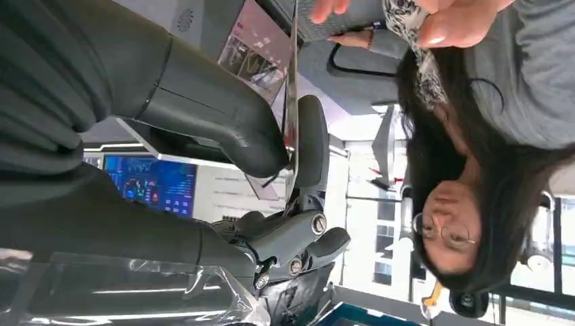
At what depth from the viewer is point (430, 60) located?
591 mm

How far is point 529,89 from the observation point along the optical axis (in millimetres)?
432

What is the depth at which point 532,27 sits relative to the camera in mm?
392

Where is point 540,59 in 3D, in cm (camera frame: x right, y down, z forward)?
(35.0, -14.6, 40.2)

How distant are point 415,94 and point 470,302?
1.350 meters

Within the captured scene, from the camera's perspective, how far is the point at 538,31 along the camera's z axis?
0.389 m

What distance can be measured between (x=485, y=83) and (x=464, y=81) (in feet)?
0.124

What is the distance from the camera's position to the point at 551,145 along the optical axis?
0.461 metres

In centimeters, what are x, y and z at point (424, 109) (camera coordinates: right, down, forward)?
(30.7, -12.4, 65.5)

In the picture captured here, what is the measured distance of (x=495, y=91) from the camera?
478 mm

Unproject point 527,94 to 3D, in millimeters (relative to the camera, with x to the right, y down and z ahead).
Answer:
(359, -107, 436)

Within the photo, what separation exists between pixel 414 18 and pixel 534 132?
1.065 feet

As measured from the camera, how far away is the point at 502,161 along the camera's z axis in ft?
1.689

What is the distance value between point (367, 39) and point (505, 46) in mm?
367

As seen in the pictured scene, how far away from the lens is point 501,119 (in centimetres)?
48.5

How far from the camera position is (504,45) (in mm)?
467

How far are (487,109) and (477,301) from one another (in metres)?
1.393
